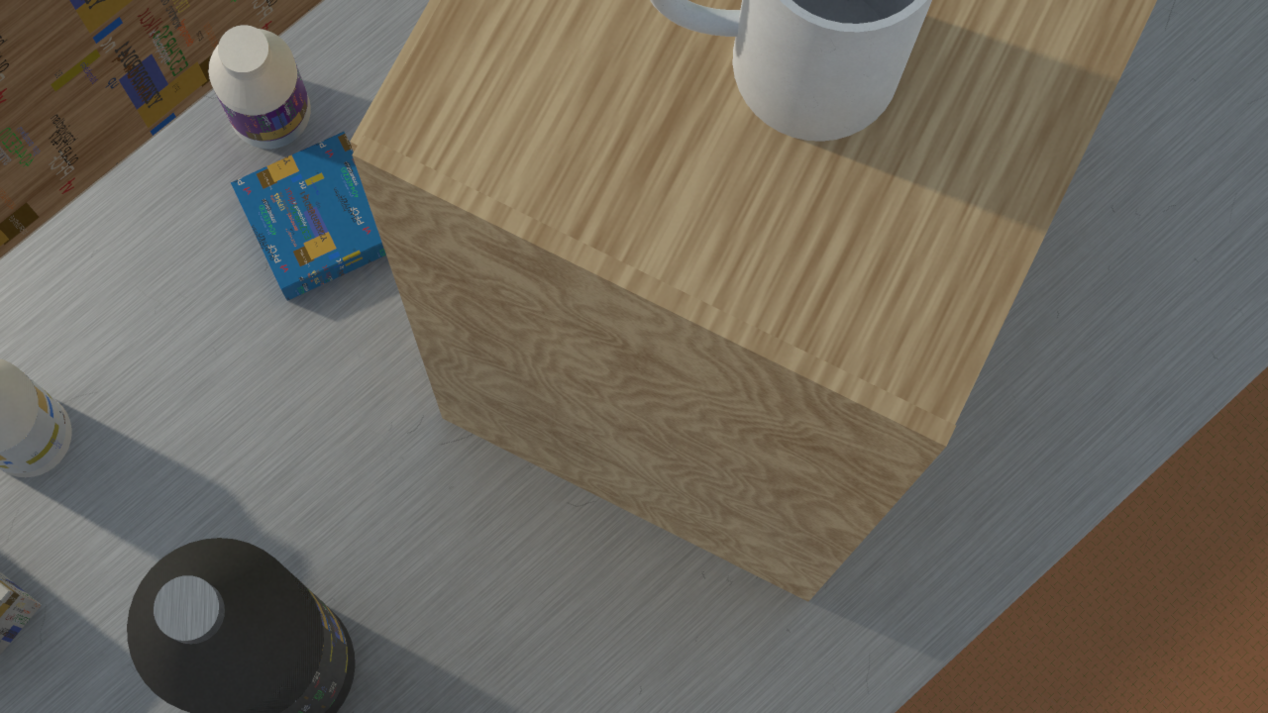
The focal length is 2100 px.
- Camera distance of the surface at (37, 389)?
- 1.23 m
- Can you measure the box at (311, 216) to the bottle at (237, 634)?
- 0.38 m
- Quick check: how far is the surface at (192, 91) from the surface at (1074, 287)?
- 1.16 m
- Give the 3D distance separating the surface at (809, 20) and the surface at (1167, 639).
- 1.65 m
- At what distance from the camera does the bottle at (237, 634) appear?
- 1.00 m
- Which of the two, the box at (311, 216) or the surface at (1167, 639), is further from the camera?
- The surface at (1167, 639)
